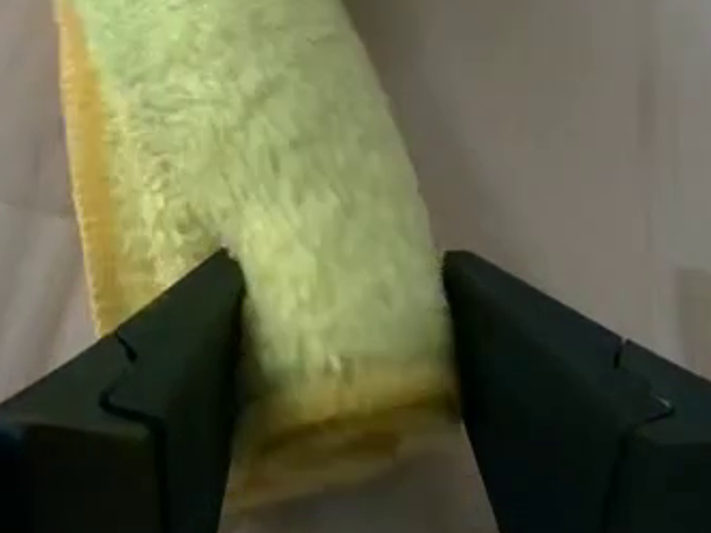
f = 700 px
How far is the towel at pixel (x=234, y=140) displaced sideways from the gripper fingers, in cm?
1.9 cm left.
